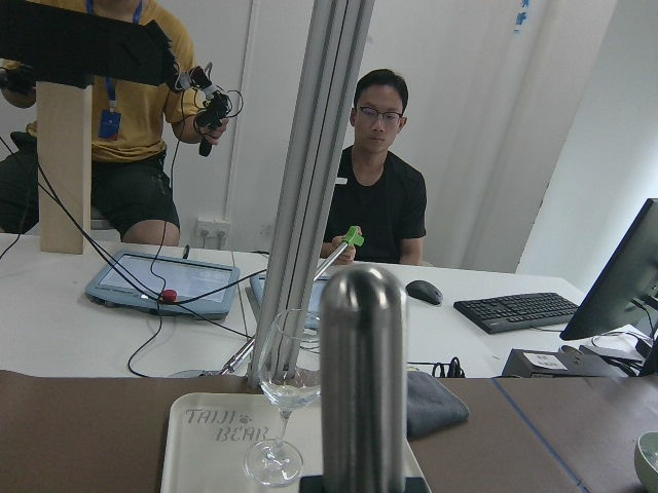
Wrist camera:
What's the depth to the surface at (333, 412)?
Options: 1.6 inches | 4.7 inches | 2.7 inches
4.7 inches
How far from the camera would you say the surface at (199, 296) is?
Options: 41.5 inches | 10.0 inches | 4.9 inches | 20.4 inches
41.5 inches
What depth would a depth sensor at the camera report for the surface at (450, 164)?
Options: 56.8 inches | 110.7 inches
110.7 inches
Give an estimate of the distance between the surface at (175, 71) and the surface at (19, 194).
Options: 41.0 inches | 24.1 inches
24.1 inches
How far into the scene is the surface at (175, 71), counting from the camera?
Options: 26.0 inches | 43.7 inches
43.7 inches
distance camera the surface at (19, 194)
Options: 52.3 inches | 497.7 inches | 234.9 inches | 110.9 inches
52.3 inches
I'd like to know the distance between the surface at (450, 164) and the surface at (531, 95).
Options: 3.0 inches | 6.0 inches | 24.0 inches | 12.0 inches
24.0 inches
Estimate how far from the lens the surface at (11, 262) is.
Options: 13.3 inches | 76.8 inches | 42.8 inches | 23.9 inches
42.8 inches
